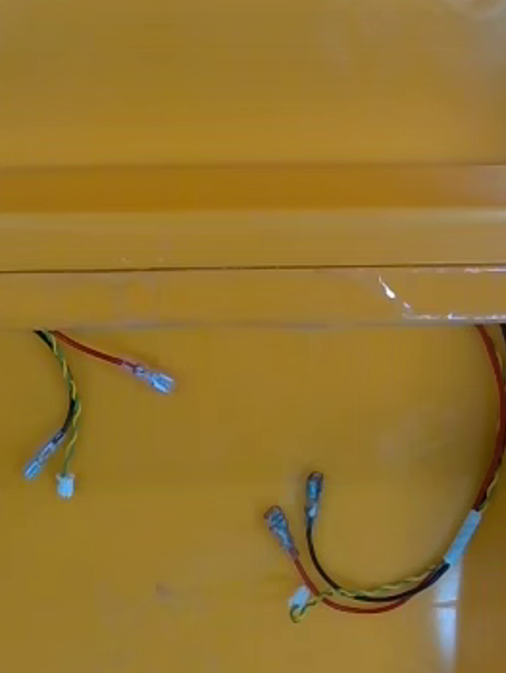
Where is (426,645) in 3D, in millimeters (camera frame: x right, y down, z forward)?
(70, 127, 320)

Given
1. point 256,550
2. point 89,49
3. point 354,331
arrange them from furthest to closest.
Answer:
point 256,550, point 354,331, point 89,49

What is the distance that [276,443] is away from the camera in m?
0.283

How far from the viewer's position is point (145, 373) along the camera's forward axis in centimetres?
26.5

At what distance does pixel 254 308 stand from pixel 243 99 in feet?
0.270

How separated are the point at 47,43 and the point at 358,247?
4.67 inches

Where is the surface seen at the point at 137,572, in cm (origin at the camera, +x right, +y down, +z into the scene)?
(-4.5, 9.2, 29.3)

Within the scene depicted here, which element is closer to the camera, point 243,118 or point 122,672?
point 243,118

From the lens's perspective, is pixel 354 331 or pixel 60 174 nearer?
pixel 60 174

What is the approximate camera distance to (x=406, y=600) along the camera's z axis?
0.310 metres

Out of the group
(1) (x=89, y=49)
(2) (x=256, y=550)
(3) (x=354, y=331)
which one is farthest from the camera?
(2) (x=256, y=550)

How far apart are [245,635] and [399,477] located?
0.296ft

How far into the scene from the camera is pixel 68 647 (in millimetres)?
301

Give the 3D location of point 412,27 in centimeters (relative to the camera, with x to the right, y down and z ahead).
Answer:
(5.0, -9.7, 24.4)

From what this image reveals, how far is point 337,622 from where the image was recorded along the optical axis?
311mm

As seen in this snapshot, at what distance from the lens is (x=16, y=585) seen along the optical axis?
290 mm

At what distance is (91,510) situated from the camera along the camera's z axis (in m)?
0.283

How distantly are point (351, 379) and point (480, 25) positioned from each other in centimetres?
12.3

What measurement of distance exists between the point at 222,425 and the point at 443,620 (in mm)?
127

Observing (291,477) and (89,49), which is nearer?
(89,49)

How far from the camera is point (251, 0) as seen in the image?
0.235m

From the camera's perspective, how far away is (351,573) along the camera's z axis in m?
0.304
